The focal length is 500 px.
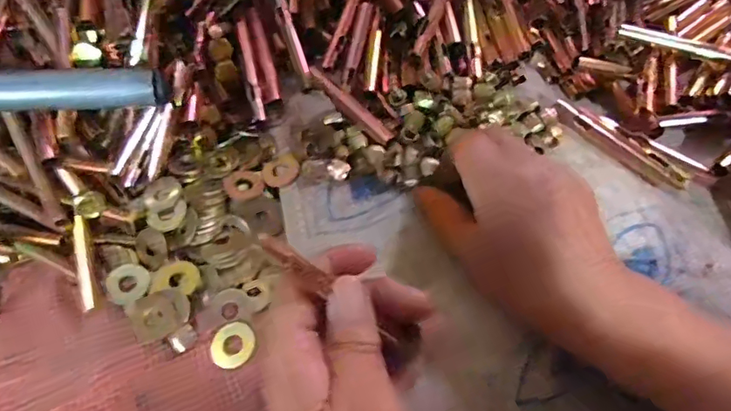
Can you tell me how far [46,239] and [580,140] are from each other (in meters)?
0.345

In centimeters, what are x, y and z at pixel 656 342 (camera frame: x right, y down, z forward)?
(12.9, 6.1, 23.0)

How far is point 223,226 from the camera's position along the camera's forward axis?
31.1 centimetres

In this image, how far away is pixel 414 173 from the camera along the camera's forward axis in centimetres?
31.9

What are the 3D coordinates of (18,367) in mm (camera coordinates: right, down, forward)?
(-192, 89, 278)

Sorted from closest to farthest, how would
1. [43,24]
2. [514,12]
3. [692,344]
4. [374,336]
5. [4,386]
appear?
[374,336]
[692,344]
[4,386]
[43,24]
[514,12]

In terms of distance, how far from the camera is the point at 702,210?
32.3 cm

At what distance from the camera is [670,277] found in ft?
0.943

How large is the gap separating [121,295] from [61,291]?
0.036 metres

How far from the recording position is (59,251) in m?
0.302

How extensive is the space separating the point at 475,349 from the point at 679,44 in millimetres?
264

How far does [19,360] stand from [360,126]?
0.240 m

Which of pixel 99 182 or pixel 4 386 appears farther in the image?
pixel 99 182

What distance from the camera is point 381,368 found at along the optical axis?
0.198 m

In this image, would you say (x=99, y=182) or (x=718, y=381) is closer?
(x=718, y=381)

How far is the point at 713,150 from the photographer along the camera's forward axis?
0.350 meters

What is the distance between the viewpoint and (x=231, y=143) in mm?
340

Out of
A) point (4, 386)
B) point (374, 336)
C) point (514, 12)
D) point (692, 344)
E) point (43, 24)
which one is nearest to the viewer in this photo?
point (374, 336)

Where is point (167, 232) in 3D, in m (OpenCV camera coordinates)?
(-0.122, 0.016, 0.307)

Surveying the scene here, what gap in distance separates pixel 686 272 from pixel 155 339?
11.77 inches

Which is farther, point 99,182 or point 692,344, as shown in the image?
point 99,182

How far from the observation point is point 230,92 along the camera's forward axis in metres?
0.353

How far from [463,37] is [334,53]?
3.75 inches
